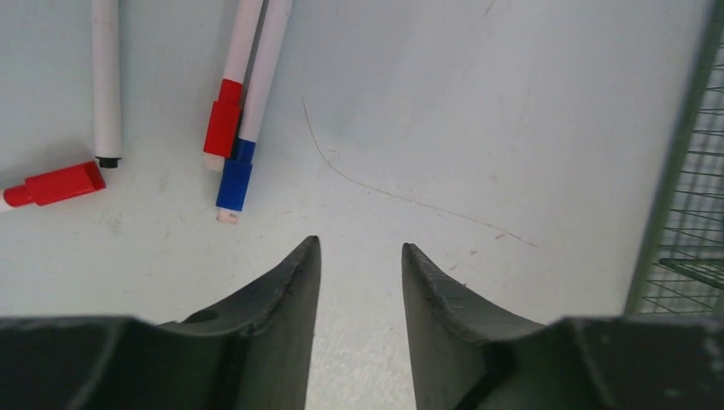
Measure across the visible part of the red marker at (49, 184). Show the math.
True span ≈ 1.2 cm
Endpoints: (46, 172), (53, 201)
Span in pixels = √((53 − 46)² + (201 − 172)²) = 30 px
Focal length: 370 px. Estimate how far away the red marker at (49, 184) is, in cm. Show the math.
Distance = focal length × true span ÷ span in pixels = 370 × 1.2 ÷ 30 = 14.8 cm
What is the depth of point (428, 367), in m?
0.087
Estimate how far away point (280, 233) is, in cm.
19.1
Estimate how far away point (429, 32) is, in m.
0.185
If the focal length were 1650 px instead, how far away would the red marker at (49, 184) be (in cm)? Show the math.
Distance = focal length × true span ÷ span in pixels = 1650 × 1.2 ÷ 30 = 66.0 cm
